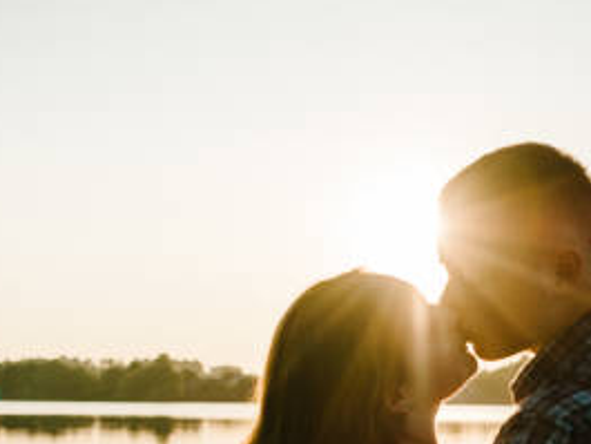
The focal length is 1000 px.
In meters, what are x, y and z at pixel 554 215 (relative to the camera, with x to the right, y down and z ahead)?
(0.61, -0.01, 2.34)

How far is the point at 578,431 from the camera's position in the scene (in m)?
1.90

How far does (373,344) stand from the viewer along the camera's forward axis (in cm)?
249

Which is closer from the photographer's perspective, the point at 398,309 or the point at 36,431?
the point at 398,309

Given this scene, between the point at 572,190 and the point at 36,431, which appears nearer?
the point at 572,190

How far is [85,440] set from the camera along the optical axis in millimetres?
43373

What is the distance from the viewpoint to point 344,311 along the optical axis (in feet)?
8.22

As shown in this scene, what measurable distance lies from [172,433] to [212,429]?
6.99 meters

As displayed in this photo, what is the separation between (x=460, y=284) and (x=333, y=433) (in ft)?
1.73

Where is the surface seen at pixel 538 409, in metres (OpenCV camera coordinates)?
(0.50, 0.38, 2.01)

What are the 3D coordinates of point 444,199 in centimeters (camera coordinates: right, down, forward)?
(38, -5, 253)

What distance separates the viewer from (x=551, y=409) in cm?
196

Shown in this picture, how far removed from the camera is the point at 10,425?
5745 centimetres

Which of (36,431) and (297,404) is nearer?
(297,404)

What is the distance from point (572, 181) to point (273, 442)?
38.1 inches

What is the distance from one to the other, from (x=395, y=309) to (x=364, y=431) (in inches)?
13.5

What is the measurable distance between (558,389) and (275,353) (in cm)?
75

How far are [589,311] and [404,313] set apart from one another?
49 centimetres

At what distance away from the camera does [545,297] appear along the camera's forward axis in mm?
2350

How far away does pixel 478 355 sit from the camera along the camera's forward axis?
2.72 metres

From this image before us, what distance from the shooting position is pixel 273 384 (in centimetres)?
250
